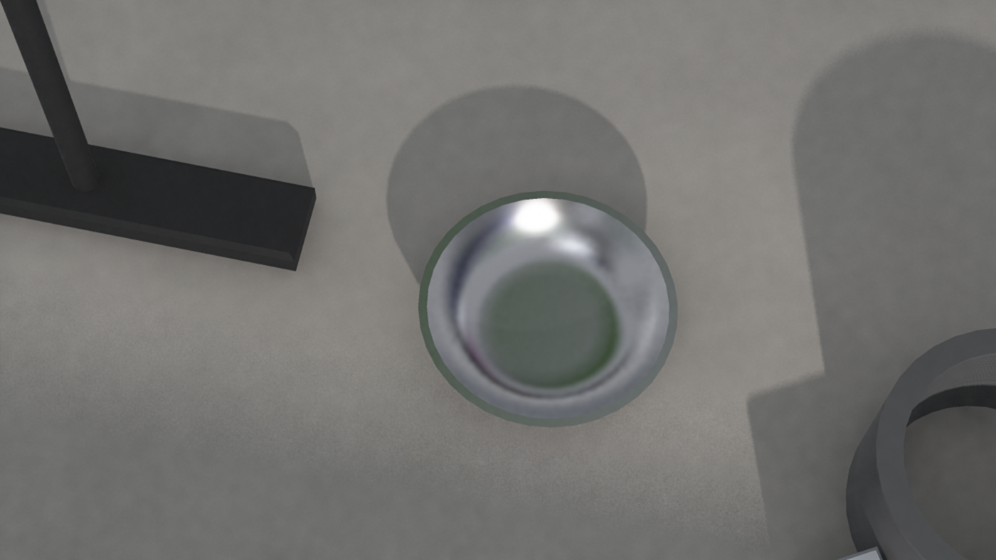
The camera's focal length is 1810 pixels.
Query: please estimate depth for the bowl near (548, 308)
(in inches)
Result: 25.1 inches
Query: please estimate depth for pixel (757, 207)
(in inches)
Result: 26.1 inches
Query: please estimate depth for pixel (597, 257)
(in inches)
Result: 25.4 inches
